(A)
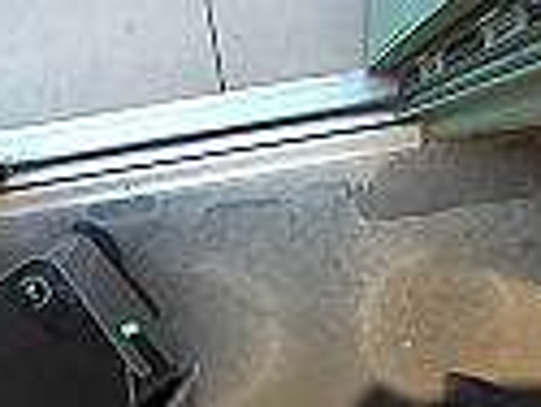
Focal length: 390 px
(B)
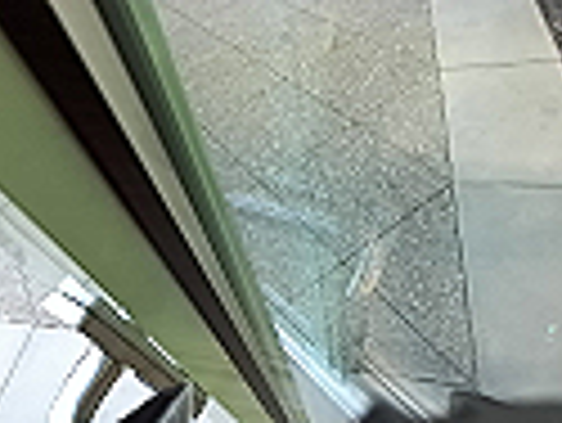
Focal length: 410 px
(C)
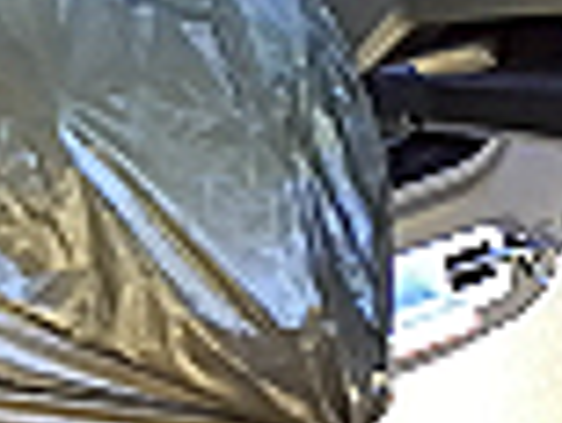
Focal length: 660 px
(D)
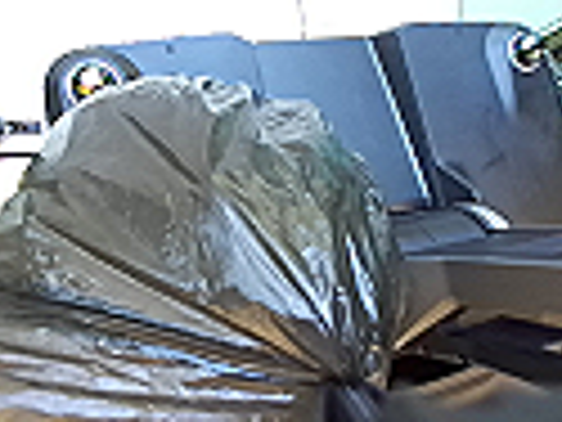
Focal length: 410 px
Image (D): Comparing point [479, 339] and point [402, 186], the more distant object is point [402, 186].
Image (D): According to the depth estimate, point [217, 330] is 13.2cm from the camera.
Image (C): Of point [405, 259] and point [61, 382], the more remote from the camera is point [405, 259].
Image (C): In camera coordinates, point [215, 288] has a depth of 12.9cm.
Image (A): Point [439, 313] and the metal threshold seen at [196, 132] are 77.2cm apart.
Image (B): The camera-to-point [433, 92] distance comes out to 140.2cm.
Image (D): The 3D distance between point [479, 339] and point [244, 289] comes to 19.7cm.
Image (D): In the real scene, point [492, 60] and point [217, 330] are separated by 57.7cm, point to point.
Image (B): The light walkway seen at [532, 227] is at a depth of 109.7cm.
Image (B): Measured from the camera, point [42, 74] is 12.2cm away.
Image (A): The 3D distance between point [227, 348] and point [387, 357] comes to 42.0cm.
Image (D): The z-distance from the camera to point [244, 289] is 13.5cm.
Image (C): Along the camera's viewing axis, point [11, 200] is 12.6cm out.
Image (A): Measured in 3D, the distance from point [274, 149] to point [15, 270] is 58.0cm.
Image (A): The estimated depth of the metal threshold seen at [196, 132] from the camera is 92.4cm.
